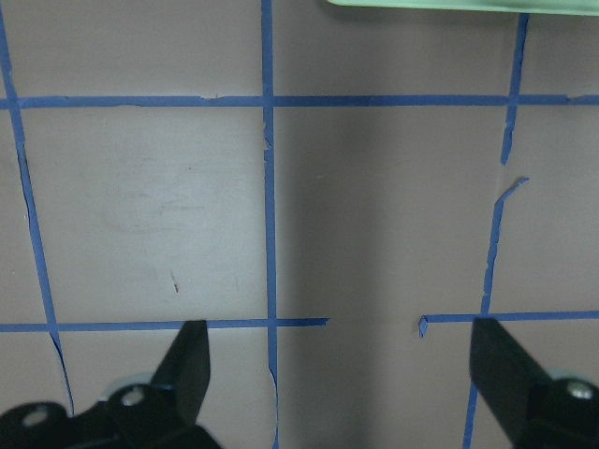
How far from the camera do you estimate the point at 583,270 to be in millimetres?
485

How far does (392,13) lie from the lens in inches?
15.74

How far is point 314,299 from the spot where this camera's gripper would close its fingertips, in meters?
0.326

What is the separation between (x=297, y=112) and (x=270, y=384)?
0.312 metres

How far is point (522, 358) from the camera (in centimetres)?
11.5

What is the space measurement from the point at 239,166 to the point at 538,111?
30.1 cm

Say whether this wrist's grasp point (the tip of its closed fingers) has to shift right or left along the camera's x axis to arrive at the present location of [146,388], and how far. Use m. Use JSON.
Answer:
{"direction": "left", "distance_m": 0.049}

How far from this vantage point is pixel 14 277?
459 mm

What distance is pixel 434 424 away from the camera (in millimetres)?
540

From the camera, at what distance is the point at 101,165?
16.81 inches

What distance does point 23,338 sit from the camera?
48.2 centimetres

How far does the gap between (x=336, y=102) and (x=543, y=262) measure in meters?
0.287

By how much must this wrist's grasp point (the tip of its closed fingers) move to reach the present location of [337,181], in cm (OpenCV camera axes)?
(1.9, -8.1, 28.5)

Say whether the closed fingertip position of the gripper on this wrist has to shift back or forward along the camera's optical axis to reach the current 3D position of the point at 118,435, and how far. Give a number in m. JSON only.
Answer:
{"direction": "back", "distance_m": 0.072}

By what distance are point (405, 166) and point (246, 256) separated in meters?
0.189

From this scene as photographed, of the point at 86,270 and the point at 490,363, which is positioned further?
the point at 86,270

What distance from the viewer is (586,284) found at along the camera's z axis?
19.32 inches

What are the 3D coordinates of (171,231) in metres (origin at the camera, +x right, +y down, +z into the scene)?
(-0.139, 0.009, 0.450)

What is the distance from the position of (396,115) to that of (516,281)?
0.756ft

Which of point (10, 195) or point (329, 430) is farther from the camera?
point (329, 430)

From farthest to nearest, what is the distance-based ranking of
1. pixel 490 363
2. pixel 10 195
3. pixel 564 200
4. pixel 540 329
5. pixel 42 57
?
pixel 540 329, pixel 564 200, pixel 10 195, pixel 42 57, pixel 490 363

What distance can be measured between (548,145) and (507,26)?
12.5 cm

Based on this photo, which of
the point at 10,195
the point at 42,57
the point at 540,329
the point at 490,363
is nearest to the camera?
the point at 490,363

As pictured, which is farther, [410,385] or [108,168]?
[410,385]

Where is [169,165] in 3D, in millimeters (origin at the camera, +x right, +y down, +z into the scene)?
(-135, -57, 430)

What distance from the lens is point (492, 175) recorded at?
449 mm

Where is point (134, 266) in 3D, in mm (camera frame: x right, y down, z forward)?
(-182, 45, 460)
